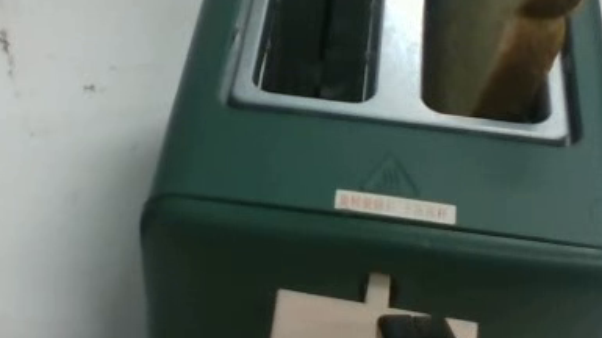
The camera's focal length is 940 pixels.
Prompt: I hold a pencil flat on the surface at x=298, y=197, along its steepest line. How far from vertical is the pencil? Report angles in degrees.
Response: 87

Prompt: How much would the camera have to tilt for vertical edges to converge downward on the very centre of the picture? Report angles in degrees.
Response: 43

